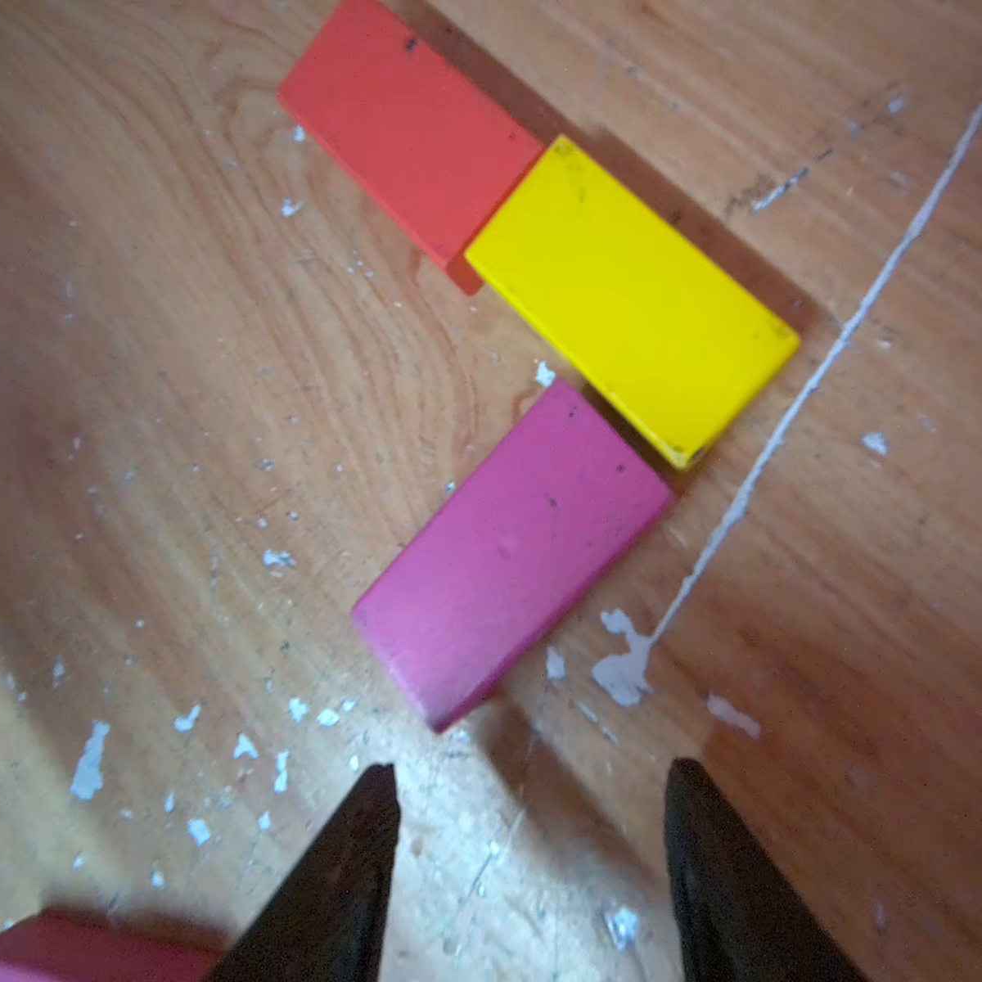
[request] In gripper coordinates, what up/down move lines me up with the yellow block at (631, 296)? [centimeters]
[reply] 7.1 cm up
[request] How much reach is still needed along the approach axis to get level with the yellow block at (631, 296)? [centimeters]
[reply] Roughly 4.1 cm
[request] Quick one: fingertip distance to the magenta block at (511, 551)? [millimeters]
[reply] Roughly 39 mm
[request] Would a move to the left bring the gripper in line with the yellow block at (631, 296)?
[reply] No
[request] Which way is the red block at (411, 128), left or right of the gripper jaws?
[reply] Left
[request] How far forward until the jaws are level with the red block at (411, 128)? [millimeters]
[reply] Roughly 72 mm
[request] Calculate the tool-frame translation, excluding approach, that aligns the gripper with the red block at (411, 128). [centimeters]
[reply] 2.7 cm left, 9.8 cm up
